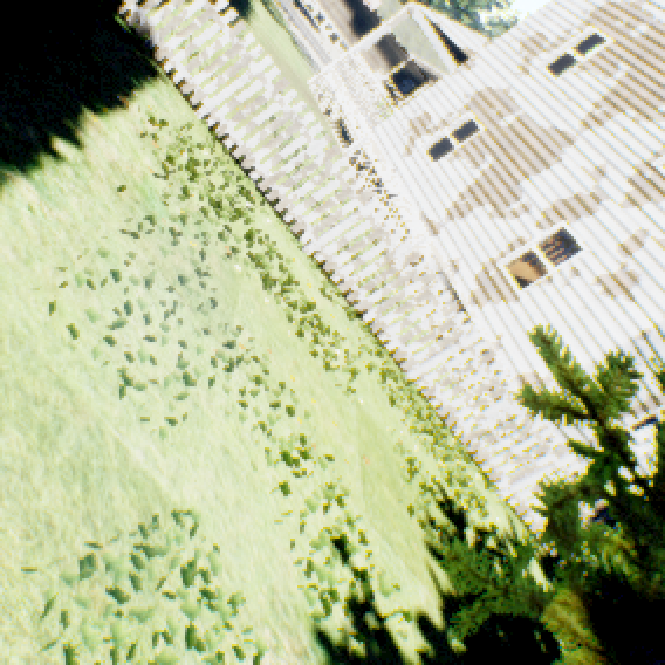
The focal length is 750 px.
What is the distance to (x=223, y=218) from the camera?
27.4 feet

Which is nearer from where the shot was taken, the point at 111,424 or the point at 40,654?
the point at 40,654

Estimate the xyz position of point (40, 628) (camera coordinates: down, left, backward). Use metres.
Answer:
(1.19, 1.22, -3.27)

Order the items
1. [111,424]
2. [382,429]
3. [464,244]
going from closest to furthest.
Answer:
[111,424] → [382,429] → [464,244]

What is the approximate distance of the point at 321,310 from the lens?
9585 mm

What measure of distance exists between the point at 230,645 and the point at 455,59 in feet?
76.4

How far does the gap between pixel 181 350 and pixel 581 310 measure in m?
10.2

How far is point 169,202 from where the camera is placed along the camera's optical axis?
7.17 meters

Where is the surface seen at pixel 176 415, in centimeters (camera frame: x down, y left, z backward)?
(52, 107, -515)

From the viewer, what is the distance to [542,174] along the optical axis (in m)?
16.5

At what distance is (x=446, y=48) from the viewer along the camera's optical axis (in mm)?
24622

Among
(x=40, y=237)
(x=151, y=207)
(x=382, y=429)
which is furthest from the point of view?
(x=382, y=429)

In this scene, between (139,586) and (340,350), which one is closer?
(139,586)

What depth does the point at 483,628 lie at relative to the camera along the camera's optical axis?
8392 millimetres

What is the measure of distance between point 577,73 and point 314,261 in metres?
10.4

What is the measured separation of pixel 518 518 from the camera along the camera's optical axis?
42.7 feet

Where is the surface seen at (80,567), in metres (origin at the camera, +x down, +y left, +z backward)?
(1.05, 1.18, -3.62)

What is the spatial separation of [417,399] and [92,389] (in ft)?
25.4

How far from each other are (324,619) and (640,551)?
96.7 inches

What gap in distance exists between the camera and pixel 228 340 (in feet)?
21.1

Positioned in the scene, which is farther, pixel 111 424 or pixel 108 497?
pixel 111 424

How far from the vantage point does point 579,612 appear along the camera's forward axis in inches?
144

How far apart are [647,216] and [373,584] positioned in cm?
1051
